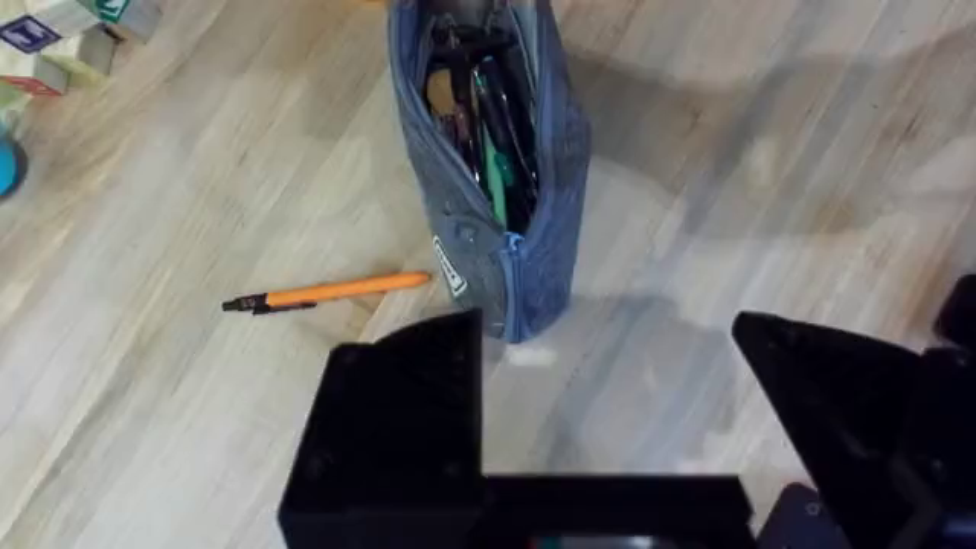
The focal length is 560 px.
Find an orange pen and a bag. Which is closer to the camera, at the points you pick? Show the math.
Orange pen: at (290, 299), depth ~ 38.3 cm
Bag: at (507, 267), depth ~ 29.7 cm
Comparison: 29.7 < 38.3
Closer: bag
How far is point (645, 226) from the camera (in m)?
0.38
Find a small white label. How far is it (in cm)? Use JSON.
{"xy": [455, 281], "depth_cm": 34.0}
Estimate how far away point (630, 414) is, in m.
0.37
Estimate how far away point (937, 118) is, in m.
0.38
